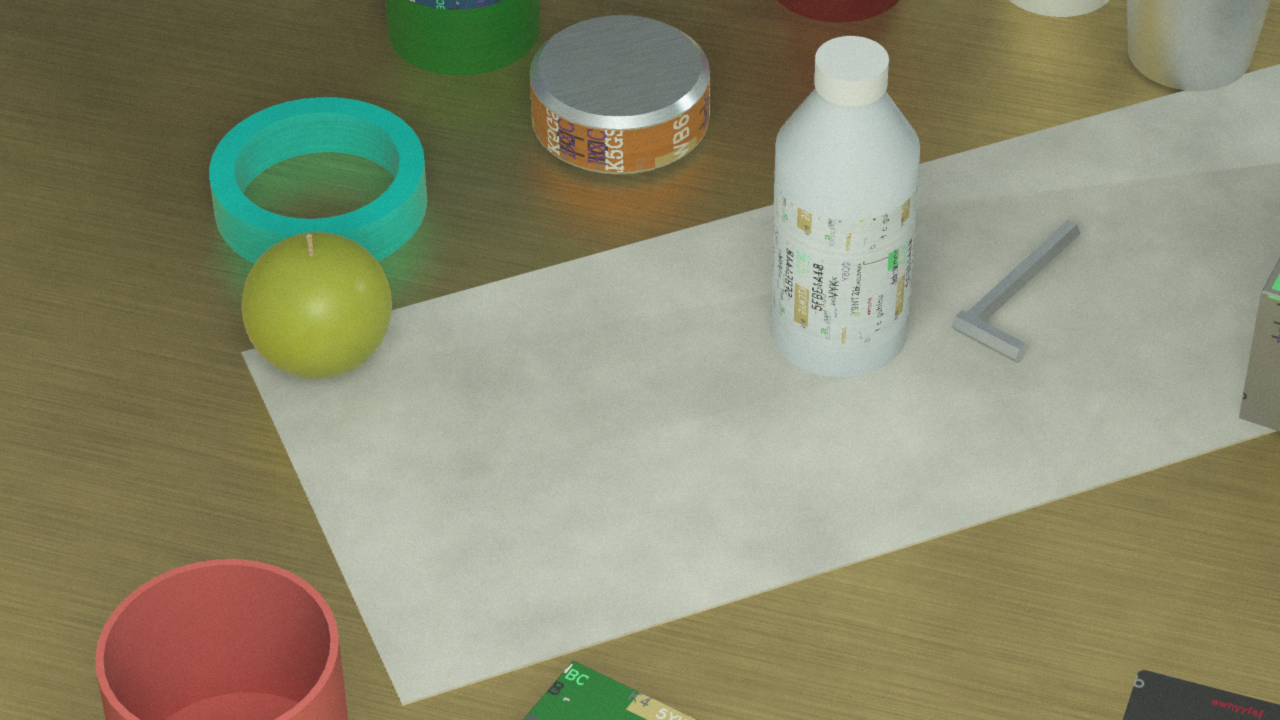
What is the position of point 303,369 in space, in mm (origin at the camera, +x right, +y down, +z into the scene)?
(-144, 4, 1308)

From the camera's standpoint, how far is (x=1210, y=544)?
125.9 cm

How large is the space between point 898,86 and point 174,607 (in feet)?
1.63

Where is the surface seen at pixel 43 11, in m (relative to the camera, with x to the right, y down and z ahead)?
(-0.299, -0.175, 1.529)

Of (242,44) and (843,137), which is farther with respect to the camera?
(242,44)

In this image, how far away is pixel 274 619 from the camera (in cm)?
116.8

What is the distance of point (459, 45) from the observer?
58.12 inches

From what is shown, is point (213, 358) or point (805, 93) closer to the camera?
point (213, 358)

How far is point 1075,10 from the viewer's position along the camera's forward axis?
59.69 inches

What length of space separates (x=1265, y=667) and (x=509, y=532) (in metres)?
0.31

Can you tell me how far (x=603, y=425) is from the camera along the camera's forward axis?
4.301 feet

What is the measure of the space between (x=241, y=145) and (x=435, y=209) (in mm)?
94

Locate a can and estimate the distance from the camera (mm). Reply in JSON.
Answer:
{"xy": [620, 94], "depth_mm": 1421}

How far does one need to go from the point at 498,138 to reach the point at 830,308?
0.745ft

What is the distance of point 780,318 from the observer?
132.9 centimetres

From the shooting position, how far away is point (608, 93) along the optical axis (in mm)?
1422

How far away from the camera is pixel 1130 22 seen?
1.47 m

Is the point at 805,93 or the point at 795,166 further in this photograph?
the point at 805,93
